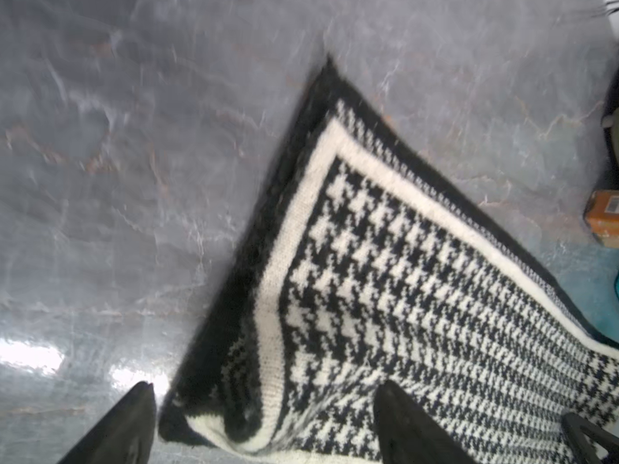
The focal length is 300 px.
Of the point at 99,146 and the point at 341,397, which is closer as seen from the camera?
the point at 99,146

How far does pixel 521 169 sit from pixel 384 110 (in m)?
0.200

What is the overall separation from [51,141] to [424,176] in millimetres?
244

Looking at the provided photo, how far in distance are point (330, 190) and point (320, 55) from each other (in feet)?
0.253

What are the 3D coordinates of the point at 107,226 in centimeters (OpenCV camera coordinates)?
(-9.7, -0.2, 12.9)

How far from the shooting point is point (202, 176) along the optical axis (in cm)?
15.1

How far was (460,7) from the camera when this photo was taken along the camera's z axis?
245mm

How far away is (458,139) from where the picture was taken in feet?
0.884

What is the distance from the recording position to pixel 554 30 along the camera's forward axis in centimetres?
32.8

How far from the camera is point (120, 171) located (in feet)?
0.422

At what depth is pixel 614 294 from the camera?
0.567 metres

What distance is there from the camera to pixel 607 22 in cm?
39.1

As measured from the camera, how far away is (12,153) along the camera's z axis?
10.5 cm

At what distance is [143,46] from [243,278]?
0.406 feet

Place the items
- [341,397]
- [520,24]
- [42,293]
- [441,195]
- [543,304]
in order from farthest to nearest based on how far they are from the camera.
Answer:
[543,304] → [520,24] → [441,195] → [341,397] → [42,293]

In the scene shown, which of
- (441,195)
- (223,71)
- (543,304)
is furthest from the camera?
(543,304)

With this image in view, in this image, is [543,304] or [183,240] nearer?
[183,240]

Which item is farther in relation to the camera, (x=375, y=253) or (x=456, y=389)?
(x=456, y=389)

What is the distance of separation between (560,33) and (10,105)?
0.458 meters

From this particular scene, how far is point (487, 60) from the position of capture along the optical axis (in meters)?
0.275

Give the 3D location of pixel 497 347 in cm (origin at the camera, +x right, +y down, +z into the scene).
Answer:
(20.4, 12.0, 36.8)

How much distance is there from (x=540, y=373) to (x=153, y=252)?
51.5cm

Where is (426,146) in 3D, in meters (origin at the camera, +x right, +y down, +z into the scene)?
(0.090, -0.063, 0.248)
